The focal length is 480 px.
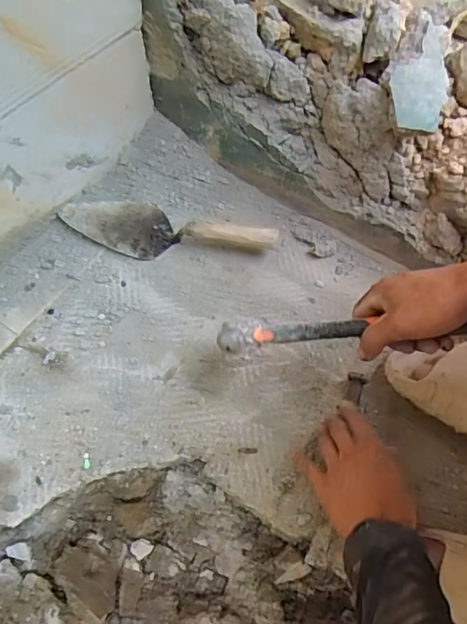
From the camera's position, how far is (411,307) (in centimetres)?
43.0

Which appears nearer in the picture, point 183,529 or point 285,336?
point 285,336

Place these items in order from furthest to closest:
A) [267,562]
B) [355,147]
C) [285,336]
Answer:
[355,147], [267,562], [285,336]

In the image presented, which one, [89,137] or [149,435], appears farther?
[89,137]

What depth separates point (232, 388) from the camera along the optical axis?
622mm

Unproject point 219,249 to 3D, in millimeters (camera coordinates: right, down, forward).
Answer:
(-21, -95, 722)

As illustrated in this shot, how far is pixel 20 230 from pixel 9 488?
13.25 inches

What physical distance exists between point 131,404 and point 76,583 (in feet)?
0.666

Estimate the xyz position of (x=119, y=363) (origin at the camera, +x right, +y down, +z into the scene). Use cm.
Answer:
(-15.1, 6.9, 63.4)

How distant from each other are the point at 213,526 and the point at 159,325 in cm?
26.9

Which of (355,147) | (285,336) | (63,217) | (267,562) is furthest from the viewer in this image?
(63,217)

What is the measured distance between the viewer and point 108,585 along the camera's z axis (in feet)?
1.769

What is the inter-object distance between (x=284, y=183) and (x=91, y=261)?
310 mm

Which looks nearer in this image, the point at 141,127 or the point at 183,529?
the point at 183,529

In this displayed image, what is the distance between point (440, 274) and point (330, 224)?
328 millimetres

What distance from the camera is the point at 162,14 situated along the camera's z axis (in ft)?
2.015

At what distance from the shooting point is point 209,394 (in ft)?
2.027

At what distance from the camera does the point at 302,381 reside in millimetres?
630

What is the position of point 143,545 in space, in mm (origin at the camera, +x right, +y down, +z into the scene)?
(-106, 276, 562)

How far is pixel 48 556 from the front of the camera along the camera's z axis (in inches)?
21.64

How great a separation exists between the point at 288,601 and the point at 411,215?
0.518 metres

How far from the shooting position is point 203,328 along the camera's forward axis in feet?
2.165

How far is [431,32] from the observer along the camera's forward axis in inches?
22.85
